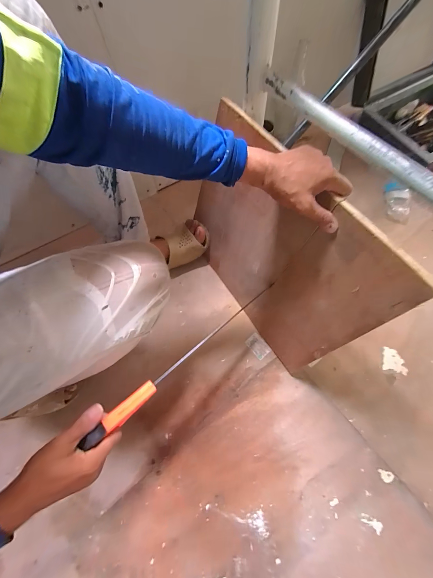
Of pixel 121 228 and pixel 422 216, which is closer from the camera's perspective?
pixel 121 228

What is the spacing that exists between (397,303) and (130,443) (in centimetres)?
59.6

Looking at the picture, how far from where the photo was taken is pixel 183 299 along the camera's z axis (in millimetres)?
658

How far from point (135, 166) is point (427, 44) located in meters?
1.15

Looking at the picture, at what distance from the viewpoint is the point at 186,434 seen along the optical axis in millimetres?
547

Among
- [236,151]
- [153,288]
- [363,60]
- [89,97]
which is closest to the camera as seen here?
[89,97]

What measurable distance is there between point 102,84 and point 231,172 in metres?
0.16

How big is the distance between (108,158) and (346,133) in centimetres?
30.8

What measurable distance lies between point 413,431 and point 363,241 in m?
0.50

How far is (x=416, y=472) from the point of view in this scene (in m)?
0.51

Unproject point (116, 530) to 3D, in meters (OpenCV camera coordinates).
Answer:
(-0.204, 0.494, 0.496)

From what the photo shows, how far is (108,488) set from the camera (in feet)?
1.71

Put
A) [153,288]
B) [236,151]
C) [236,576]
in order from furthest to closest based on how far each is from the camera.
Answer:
1. [236,576]
2. [153,288]
3. [236,151]

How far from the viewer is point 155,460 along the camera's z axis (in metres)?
0.53

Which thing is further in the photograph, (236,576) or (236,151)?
(236,576)

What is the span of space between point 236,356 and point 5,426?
583 mm

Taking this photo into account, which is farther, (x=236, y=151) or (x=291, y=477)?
(x=291, y=477)

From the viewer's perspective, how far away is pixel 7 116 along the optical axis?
190 millimetres

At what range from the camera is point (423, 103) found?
2.694 feet

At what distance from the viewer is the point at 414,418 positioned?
54.0cm

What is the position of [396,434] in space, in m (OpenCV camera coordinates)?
(0.405, 0.325, 0.530)

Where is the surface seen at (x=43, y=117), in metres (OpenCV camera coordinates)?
(-0.158, -0.157, 0.211)

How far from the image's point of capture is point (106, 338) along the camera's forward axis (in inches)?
13.01
